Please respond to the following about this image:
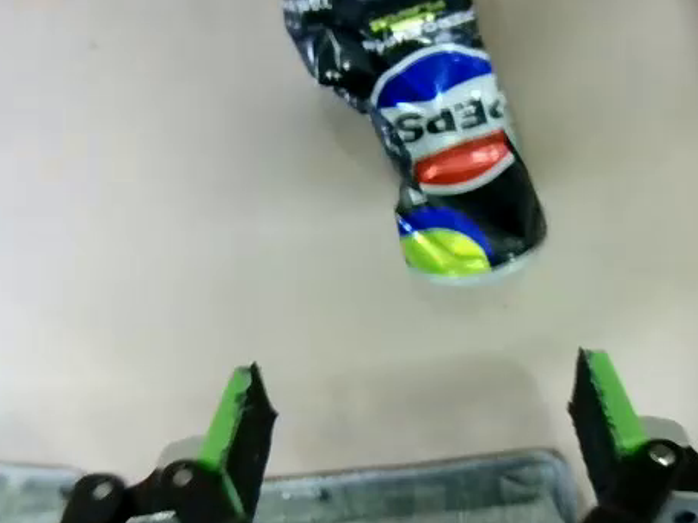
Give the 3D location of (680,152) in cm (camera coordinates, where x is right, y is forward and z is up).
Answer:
(12.5, 18.2, 4.1)

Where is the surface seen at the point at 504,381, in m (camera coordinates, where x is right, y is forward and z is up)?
(0.075, 0.262, -0.060)

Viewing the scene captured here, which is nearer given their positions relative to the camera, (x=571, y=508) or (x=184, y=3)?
(x=184, y=3)

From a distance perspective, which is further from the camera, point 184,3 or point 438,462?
point 438,462

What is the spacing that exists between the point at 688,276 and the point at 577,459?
0.14m

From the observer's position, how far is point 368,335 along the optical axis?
0.847 feet

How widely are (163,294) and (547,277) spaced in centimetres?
18.0

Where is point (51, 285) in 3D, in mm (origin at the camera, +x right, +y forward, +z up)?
(-165, 279, -14)

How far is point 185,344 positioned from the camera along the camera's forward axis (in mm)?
283

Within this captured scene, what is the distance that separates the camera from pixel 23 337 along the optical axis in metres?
0.31

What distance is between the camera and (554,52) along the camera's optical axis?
0.17 metres

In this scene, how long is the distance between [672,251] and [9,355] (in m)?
0.39

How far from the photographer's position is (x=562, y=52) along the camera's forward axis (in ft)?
0.56

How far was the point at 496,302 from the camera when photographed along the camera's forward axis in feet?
0.77

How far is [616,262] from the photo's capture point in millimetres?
214

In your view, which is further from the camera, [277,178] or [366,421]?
[366,421]

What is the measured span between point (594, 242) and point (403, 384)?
0.12 m

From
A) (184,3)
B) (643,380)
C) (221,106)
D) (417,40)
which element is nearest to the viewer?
(417,40)

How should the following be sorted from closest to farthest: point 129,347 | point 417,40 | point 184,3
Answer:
point 417,40, point 184,3, point 129,347

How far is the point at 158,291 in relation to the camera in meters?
0.27

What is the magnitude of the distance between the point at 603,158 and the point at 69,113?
0.22 meters

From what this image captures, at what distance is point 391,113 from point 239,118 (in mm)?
75

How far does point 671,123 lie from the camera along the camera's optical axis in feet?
0.58
